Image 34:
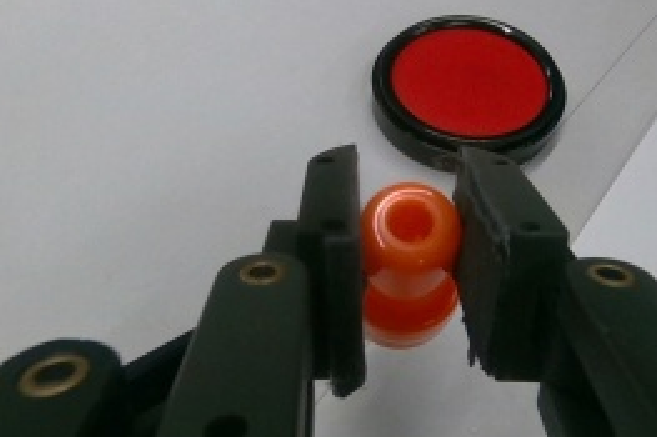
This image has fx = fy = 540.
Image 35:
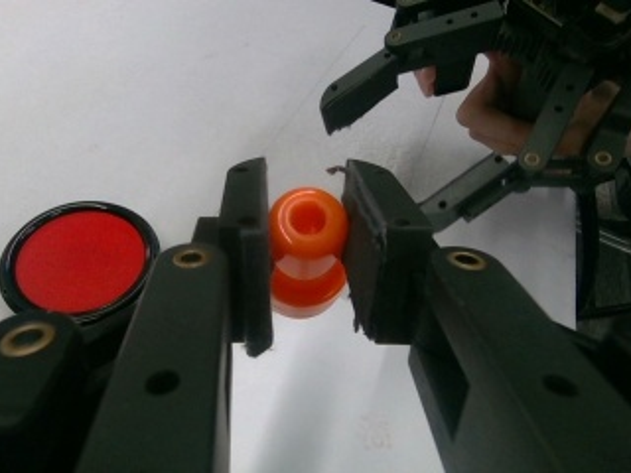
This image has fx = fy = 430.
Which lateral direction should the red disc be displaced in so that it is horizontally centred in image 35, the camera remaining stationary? right
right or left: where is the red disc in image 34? right
